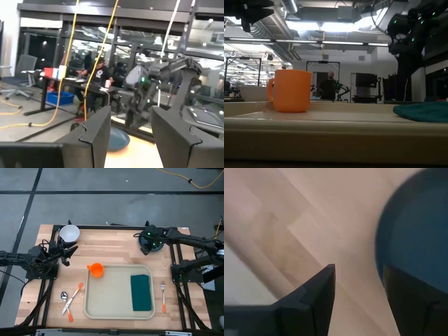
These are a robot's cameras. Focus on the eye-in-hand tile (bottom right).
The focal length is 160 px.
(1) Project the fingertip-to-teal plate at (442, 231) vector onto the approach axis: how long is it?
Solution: 9.9 cm
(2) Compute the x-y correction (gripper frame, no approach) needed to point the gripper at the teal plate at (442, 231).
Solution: Right 11.0 cm, up 0.1 cm
